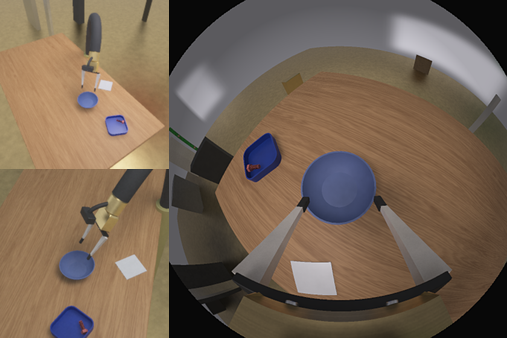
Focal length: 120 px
**Between the bowl at x=339, y=187 and the tray at x=262, y=157, which is nearer the lens?**
the bowl

**What's the range from the camera to point x=399, y=203 in metres?**
0.200 meters

**Report the depth value at the bolt at x=251, y=167. (Unit: metres)**
0.253 meters

